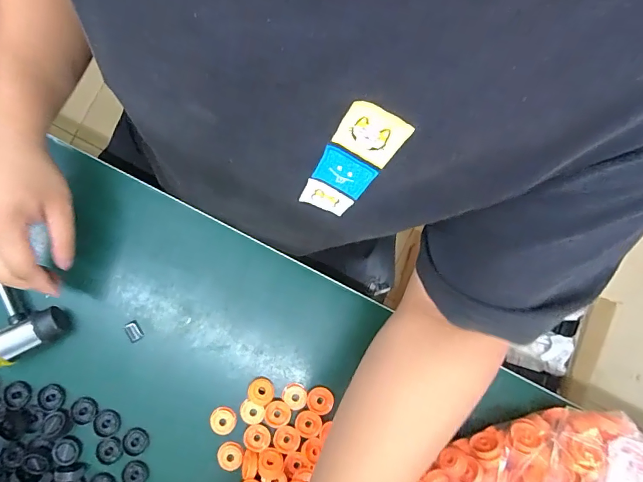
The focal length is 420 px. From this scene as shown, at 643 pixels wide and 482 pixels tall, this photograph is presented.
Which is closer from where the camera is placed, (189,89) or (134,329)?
(189,89)

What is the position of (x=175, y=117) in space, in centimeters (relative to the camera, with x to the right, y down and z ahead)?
(-11.0, -9.3, 30.4)

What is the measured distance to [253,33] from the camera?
0.717ft

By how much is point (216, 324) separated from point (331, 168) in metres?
0.219

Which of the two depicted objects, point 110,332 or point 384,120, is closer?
point 384,120

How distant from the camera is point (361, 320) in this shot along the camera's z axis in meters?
0.435

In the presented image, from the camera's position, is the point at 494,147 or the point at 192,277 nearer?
the point at 494,147

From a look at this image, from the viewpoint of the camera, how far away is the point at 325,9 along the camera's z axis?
0.641 ft

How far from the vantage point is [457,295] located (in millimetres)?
297

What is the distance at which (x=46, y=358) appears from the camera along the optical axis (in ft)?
1.260

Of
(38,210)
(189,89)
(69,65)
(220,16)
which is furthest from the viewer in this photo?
(69,65)

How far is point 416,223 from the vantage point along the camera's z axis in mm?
295

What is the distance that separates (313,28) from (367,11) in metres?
0.026

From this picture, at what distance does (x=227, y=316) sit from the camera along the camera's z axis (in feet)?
1.364

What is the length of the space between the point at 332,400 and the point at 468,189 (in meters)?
0.258

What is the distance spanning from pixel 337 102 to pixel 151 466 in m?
0.376

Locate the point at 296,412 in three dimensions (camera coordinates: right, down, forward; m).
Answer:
(-0.026, 0.170, 0.405)

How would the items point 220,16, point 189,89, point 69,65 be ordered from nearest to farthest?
point 220,16 < point 189,89 < point 69,65

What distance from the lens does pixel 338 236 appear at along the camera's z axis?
14.22 inches

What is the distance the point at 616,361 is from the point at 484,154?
1.427 meters

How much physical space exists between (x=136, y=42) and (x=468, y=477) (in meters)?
0.437

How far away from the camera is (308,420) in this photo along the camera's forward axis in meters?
0.404

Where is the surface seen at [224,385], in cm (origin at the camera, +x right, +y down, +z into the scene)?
(-9.8, 14.6, 40.5)
